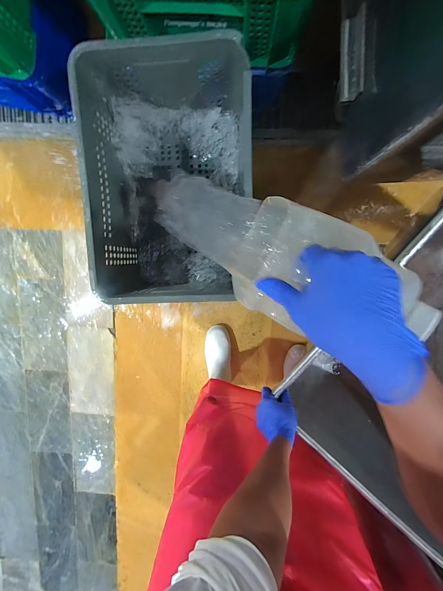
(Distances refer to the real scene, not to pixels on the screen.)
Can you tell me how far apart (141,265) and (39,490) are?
1286 millimetres

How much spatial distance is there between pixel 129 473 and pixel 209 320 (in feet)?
2.744

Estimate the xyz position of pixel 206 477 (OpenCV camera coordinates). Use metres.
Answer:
(-0.031, 0.367, 0.529)

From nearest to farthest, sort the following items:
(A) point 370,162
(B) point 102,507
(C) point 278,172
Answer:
(A) point 370,162
(C) point 278,172
(B) point 102,507

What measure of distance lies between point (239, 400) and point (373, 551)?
0.463 m

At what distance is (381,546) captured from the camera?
62.4 centimetres

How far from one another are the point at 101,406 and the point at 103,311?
0.427 meters

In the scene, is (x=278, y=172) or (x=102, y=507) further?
(x=102, y=507)

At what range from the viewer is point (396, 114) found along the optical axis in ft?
1.702

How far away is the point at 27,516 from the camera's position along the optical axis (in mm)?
1280

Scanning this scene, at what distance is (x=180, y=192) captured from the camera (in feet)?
1.942

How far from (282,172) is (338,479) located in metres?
1.029

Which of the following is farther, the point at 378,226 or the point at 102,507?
the point at 102,507

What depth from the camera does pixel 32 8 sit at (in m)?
0.728

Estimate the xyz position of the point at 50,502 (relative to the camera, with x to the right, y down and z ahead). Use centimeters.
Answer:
(-82.0, 99.4, 125.7)

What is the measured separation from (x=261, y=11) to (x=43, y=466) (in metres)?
1.826

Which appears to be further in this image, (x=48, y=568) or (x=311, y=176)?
(x=48, y=568)

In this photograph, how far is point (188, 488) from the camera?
50.6cm

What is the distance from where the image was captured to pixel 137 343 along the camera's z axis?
110.9 cm

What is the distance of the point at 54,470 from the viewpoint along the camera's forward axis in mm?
1235

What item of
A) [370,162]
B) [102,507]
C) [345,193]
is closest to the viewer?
[370,162]

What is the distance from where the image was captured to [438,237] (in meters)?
0.787

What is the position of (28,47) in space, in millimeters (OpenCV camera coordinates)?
(-536, -689, 728)
